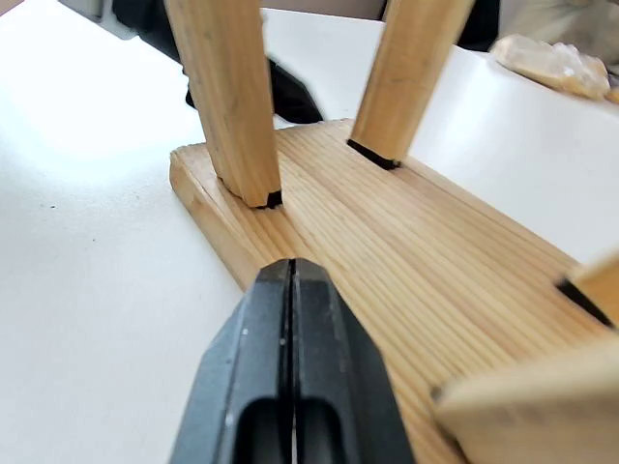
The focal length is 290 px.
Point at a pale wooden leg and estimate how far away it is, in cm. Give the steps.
Location: (244, 134)
Endpoints: (196, 106), (270, 96)
Span in pixels = sqrt((270 - 196)^2 + (106 - 96)^2) = 75 px
Real span: about 3.4 cm
Depth = focal length * real span / span in pixels = 290 * 3.4 / 75 = 13.1 cm
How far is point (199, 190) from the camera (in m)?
0.154
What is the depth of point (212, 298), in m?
0.135
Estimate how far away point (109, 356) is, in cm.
10.9
